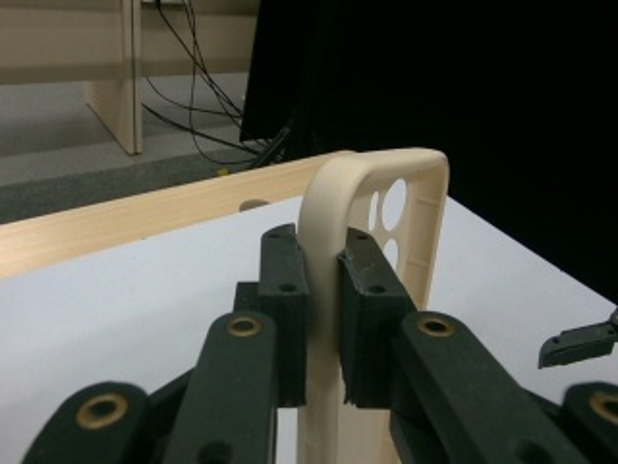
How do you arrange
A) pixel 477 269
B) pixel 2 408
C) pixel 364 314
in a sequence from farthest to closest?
pixel 477 269 > pixel 2 408 > pixel 364 314

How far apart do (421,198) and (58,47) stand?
5.135 feet

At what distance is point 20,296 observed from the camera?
12.35 inches

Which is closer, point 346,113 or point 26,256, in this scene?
point 26,256

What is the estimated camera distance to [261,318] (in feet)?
0.241

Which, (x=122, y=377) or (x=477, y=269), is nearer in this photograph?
(x=122, y=377)

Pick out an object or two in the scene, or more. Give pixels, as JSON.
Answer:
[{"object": "case", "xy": [375, 205]}]

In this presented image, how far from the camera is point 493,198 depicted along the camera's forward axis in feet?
3.596

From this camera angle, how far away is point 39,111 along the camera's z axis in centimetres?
183.0

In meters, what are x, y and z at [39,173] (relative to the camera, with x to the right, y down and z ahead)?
(-1.004, -0.220, 1.491)

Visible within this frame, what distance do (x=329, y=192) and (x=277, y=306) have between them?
3.1 cm

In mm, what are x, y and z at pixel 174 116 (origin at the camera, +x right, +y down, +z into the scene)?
(-667, -571, 2039)

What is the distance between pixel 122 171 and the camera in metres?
1.610

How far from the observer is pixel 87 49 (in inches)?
54.51

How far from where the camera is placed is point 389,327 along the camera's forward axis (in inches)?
3.11

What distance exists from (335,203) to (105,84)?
1.909m

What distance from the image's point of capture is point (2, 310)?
301 millimetres

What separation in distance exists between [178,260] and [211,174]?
139.1 centimetres
